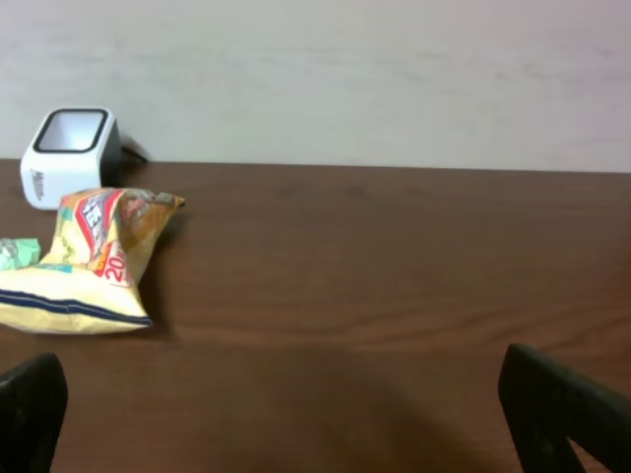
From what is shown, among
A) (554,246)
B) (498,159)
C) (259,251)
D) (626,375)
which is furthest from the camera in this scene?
(498,159)

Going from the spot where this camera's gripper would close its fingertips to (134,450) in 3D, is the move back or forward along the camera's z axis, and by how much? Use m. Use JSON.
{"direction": "forward", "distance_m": 0.145}

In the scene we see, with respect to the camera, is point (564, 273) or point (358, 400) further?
point (564, 273)

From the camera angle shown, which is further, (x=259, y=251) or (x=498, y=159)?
(x=498, y=159)

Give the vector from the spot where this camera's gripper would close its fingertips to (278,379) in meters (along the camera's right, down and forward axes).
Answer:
(-0.017, 0.064, 0.199)

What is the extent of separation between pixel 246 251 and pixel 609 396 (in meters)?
0.366

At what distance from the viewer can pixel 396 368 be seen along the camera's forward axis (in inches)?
12.23

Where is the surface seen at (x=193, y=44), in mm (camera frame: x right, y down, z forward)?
(-153, -243, 522)

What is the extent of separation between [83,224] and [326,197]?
285 mm

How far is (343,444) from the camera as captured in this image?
257mm

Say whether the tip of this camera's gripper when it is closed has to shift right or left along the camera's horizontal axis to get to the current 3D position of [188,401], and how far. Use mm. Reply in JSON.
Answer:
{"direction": "left", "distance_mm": 74}

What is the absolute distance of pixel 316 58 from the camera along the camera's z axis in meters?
0.544

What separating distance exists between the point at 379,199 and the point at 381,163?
0.359 feet

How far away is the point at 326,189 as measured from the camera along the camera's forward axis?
0.550 metres

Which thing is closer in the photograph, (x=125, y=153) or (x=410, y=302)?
(x=410, y=302)

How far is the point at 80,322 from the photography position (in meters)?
0.278

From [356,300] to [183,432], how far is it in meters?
0.178

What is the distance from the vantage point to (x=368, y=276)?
0.400 m

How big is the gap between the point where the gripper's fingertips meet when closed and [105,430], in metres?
0.211

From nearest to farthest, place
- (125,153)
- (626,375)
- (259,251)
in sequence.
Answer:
(626,375) → (259,251) → (125,153)

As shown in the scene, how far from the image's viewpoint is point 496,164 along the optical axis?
2.101ft

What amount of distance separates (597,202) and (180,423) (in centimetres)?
55.3

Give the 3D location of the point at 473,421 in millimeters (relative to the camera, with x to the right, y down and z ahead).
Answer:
(99, 116, 279)

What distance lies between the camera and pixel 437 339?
1.106 ft

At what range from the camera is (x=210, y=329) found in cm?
32.8

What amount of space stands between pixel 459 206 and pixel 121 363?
413 mm

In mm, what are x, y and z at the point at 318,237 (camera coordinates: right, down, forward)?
(2, 1, 453)
